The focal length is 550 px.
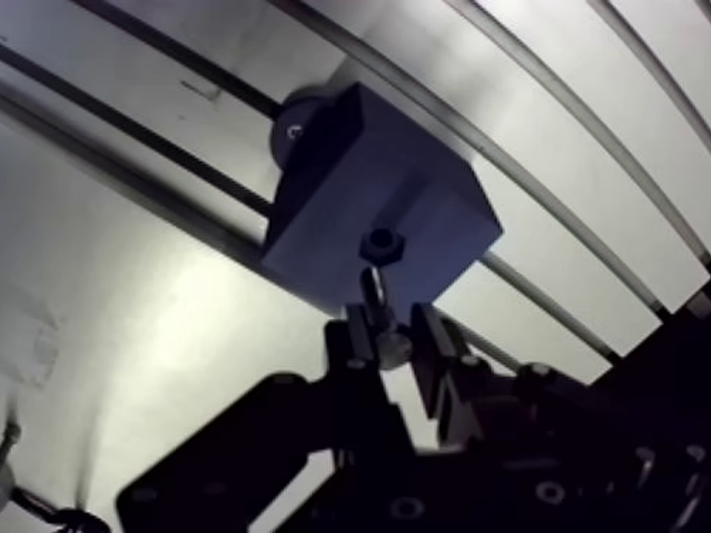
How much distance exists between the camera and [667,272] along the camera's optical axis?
12.76 inches

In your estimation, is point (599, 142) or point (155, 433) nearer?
point (599, 142)

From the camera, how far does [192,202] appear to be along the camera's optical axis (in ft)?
0.96

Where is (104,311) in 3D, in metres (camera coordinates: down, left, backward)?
(0.028, 0.158, -0.317)

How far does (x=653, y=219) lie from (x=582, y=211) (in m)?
0.05

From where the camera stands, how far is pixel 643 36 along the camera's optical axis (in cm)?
23.9

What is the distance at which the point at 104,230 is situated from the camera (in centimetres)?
28.5

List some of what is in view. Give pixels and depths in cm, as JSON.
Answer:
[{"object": "blue-grey cube block", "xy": [403, 177], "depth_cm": 20.8}, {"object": "slotted table", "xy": [91, 284], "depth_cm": 30.5}, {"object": "round fastener", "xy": [291, 132], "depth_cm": 25.7}]

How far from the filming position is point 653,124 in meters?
0.27

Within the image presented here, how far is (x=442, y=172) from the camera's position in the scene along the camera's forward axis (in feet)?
0.74

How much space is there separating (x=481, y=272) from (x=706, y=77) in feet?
0.60

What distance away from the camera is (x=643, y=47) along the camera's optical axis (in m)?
0.25

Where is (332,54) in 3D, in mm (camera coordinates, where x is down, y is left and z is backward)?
(-101, 9, -246)

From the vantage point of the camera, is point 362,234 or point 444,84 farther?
point 444,84

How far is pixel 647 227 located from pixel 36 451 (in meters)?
0.51

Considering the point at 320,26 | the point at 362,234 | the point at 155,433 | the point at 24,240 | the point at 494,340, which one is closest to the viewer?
the point at 362,234

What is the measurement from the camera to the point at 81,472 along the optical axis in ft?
1.39

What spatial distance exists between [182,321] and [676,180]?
316 millimetres
